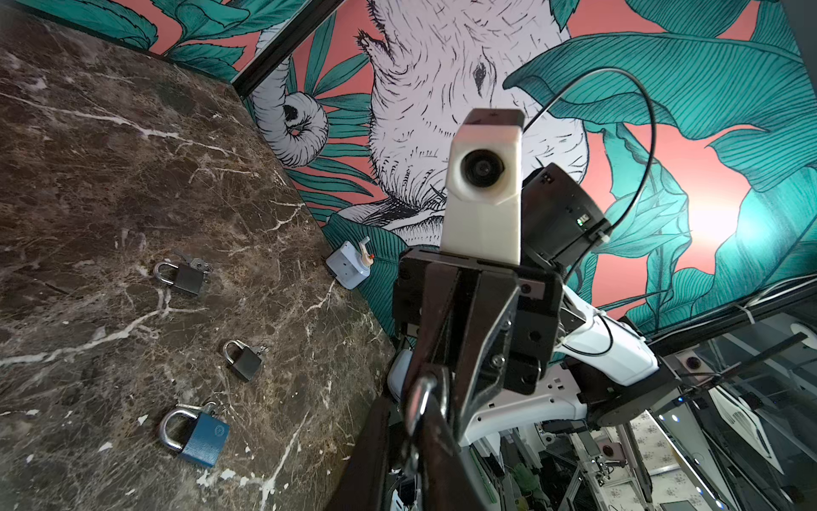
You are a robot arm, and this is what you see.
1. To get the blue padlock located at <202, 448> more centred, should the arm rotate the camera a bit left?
yes
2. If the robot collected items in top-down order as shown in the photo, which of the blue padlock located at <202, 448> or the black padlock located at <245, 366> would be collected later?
the blue padlock
